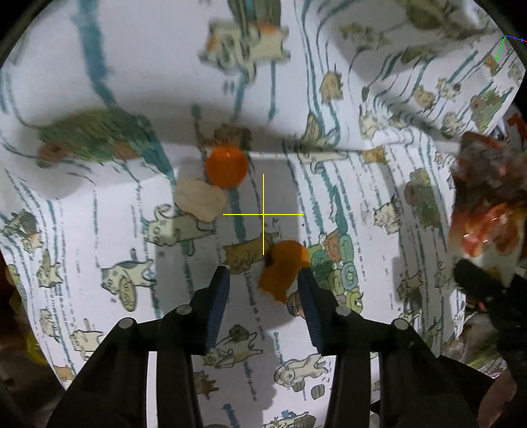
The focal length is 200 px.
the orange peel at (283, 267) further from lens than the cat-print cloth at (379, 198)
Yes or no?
no
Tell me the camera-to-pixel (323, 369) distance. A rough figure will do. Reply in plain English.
5 inches, roughly.
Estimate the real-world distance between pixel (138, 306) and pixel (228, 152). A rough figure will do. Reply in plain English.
Around 5 inches.
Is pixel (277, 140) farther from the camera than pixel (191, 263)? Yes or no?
yes
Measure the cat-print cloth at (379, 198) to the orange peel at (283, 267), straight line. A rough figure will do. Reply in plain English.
I get 4 inches.
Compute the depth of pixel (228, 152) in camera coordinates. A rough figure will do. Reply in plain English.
It's roughly 6 inches from the lens.
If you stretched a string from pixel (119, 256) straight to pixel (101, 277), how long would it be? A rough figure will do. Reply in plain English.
It comes to 1 inch.
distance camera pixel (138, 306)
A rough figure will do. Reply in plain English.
The depth is 5 inches.
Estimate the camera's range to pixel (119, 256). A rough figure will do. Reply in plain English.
Looks like 5 inches.
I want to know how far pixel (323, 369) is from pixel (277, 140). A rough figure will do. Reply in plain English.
That's roughly 8 inches.
